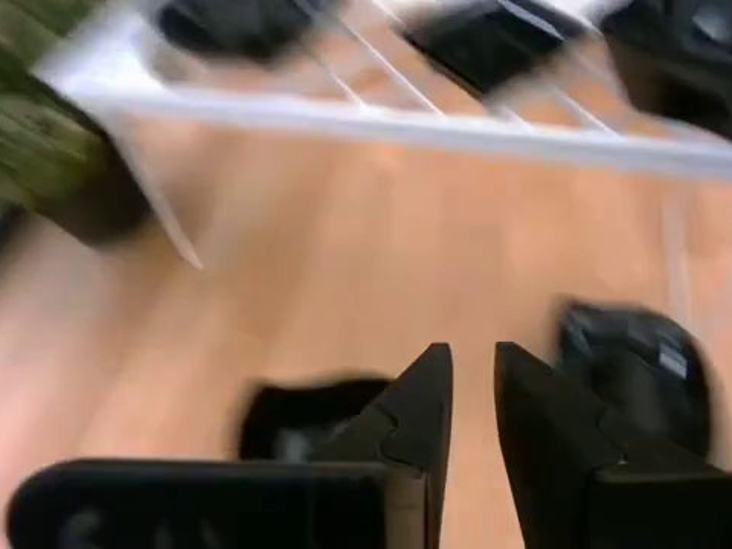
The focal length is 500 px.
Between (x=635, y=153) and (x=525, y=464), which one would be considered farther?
(x=635, y=153)

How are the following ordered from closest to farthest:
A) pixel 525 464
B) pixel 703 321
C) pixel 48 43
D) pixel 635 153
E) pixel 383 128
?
pixel 525 464, pixel 635 153, pixel 383 128, pixel 48 43, pixel 703 321

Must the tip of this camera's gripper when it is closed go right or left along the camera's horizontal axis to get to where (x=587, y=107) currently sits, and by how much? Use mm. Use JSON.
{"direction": "right", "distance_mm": 74}

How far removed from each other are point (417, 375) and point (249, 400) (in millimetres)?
237

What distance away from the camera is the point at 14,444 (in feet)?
0.996

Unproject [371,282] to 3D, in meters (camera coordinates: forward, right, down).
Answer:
(0.343, 0.004, 0.006)

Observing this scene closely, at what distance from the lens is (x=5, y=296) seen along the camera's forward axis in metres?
0.372

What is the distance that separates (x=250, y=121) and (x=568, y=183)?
0.256 metres

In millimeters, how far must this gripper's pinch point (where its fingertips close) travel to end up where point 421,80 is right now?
164

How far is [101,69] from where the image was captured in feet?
0.817

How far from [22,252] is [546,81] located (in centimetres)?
39.2

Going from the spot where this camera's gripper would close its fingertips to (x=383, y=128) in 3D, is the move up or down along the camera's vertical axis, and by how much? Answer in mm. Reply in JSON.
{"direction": "up", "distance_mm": 83}

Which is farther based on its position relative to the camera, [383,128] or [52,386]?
[52,386]

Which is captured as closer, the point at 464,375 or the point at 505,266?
the point at 464,375

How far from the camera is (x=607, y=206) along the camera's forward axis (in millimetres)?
357

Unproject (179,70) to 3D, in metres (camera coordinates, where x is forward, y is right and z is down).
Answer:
(0.246, -0.089, -0.098)

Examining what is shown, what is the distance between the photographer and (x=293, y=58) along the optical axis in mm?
247

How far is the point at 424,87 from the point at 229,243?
21.0 centimetres

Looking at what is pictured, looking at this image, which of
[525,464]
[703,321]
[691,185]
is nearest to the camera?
[525,464]

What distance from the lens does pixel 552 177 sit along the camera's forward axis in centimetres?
38.1

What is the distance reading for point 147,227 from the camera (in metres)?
0.399

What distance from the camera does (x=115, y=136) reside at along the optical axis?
0.927 feet

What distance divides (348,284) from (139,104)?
0.538ft

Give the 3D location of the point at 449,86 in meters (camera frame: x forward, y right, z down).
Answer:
(0.221, 0.038, -0.085)

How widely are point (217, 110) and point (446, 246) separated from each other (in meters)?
0.185

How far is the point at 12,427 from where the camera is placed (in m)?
0.310

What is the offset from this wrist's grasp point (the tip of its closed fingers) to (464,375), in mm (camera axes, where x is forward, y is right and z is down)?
(185, 39, 41)
